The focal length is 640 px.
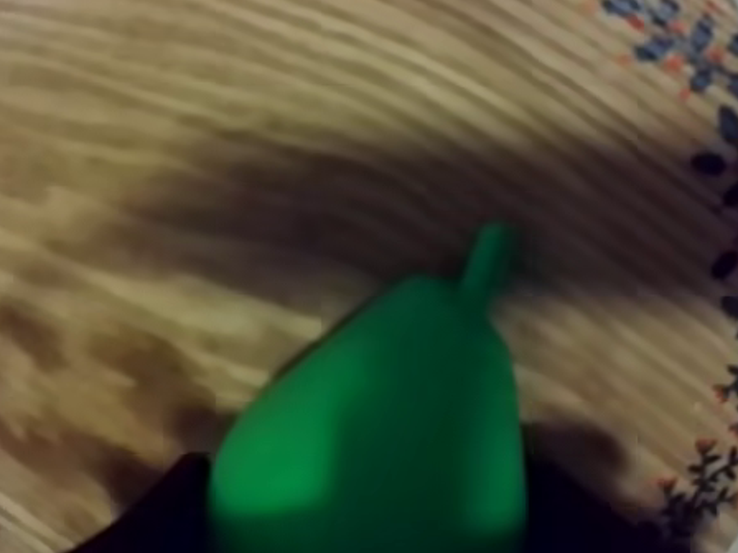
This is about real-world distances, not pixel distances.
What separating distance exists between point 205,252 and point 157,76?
0.158 ft

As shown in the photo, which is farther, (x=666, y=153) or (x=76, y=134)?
(x=76, y=134)

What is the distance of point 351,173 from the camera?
0.496 feet

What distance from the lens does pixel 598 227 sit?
0.141 meters

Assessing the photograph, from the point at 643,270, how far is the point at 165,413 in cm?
13.5

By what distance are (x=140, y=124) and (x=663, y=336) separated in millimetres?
142

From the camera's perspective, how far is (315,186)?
0.153m

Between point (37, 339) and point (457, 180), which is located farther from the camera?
point (37, 339)

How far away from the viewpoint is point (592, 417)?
151 millimetres

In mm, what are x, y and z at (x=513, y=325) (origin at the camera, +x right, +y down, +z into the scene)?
(35, 12, 151)

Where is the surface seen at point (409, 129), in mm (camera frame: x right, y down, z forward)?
(9, -34, 146)

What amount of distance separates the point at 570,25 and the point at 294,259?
8.8 cm

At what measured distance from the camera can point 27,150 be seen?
0.534 feet

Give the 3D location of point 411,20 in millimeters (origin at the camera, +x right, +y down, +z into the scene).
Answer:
(10, -60, 140)

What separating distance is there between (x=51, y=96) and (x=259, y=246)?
0.075 metres

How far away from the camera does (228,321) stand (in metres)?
0.166

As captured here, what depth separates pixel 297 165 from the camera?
0.153 metres

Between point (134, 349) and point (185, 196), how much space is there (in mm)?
48

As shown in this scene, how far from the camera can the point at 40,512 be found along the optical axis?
193 millimetres

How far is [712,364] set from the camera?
14.0cm
